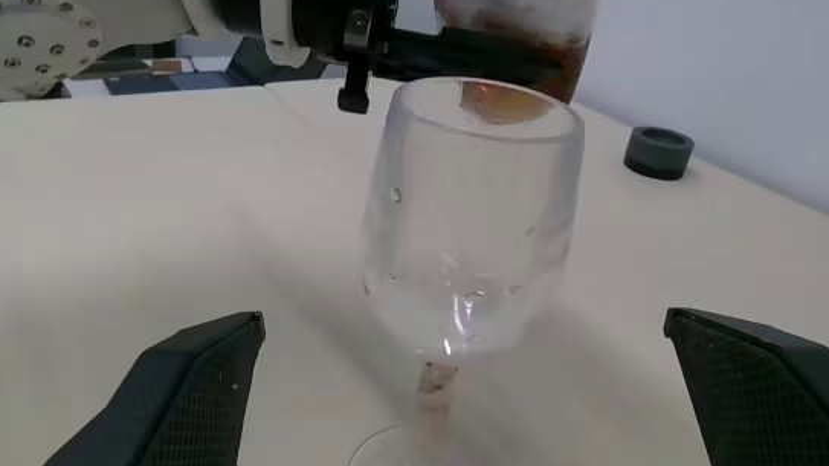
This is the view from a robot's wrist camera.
[request] position of the dark round lid wrt camera, x forward, y left, z up, units centimetres?
[reply] (60.3, -25.6, 12.6)
[request] What is the position of the little amber drink in centimetres, measured from the camera along the axes x forward, y left, z up?
[reply] (24.3, -6.6, 8.4)
